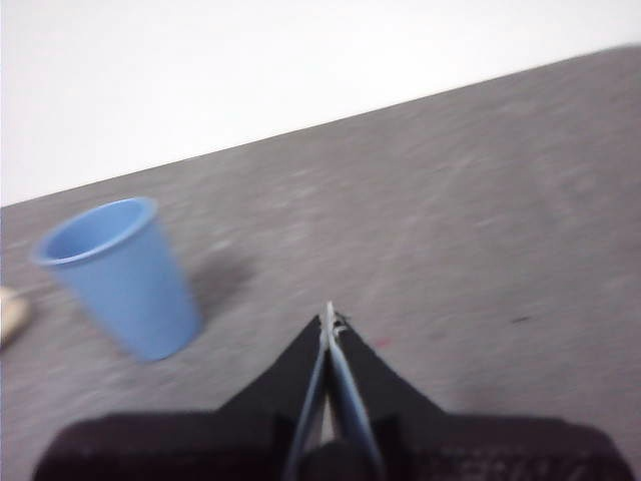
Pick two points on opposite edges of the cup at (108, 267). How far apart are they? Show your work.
Actual size ≈ 12.1 cm
Opposite edges: (86, 211), (145, 359)
Apparent size = √((145 - 86)² + (359 - 211)²) = 159 px
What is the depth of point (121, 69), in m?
0.69
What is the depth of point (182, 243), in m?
0.51
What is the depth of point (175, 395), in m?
0.31
